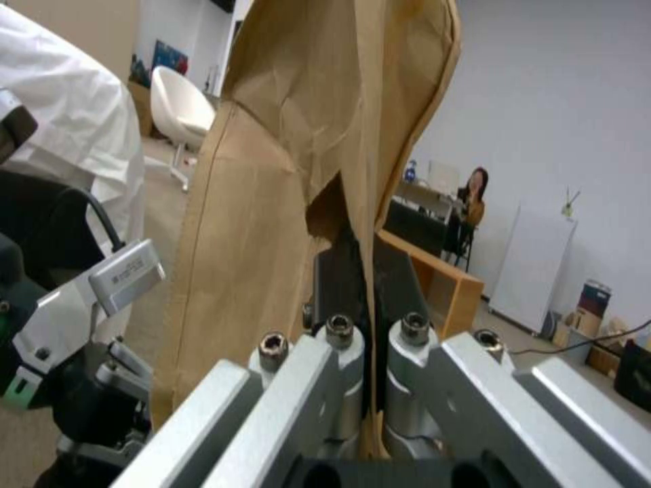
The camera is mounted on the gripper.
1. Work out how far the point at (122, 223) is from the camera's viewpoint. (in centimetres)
Roughly 78.5cm.
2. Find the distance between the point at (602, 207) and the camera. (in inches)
Approximately 129.0in.
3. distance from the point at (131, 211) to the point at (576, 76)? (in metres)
4.267m or so.
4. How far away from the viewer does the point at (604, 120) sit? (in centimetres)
Approximately 328.7cm.
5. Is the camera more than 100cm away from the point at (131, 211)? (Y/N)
N.
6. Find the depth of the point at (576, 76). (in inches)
Approximately 134.8in.
